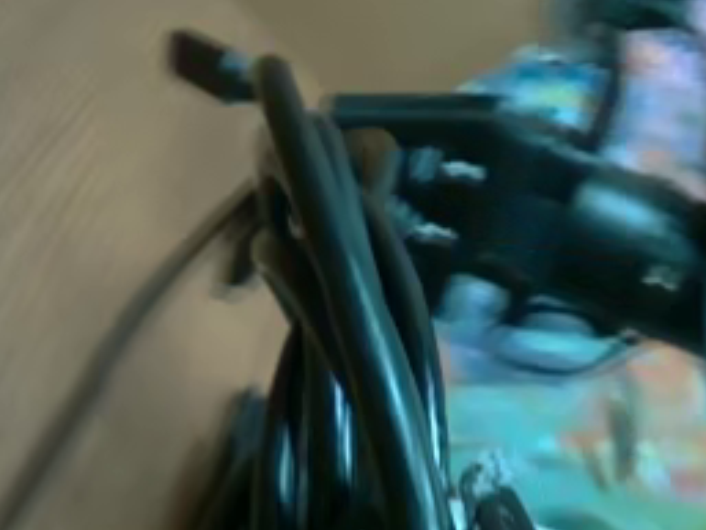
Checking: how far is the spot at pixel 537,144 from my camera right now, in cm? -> 27.4
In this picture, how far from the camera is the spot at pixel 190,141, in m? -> 0.726
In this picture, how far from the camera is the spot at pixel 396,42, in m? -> 0.883
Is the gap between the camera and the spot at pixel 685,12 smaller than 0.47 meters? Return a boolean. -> true
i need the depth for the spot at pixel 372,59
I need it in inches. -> 35.4
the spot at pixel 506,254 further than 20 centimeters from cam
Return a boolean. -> true
